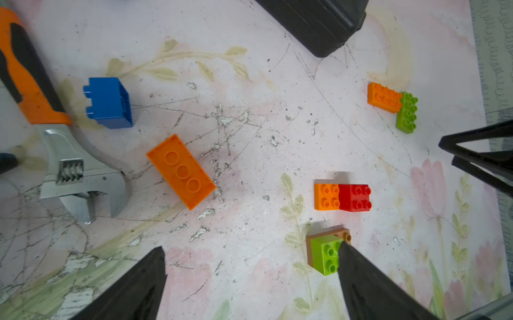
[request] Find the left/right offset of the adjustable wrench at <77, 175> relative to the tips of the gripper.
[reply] left 141 mm
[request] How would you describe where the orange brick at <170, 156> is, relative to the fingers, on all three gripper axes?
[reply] left 78 mm, then up 11 mm, then forward 89 mm
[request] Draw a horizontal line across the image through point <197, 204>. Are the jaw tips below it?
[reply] yes
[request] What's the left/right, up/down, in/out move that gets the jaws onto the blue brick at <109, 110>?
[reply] left 111 mm, then up 54 mm, then forward 78 mm
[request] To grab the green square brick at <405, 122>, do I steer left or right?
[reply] right
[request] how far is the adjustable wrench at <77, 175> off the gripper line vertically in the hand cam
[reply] up 9 mm
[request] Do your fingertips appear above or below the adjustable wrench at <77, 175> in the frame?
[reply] below
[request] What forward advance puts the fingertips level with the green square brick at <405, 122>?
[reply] 228 mm
